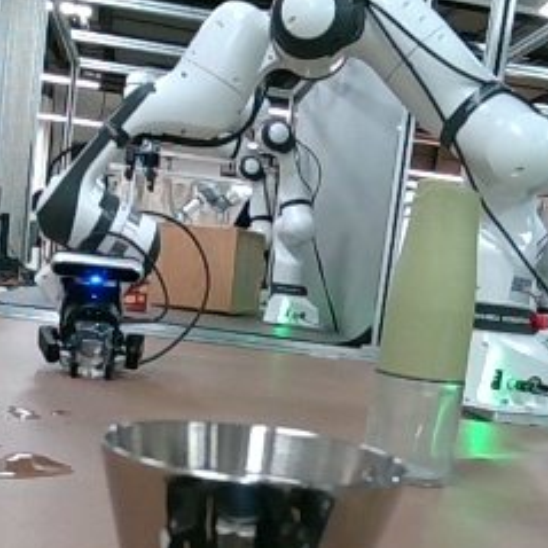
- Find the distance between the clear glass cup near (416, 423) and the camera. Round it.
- 69 centimetres
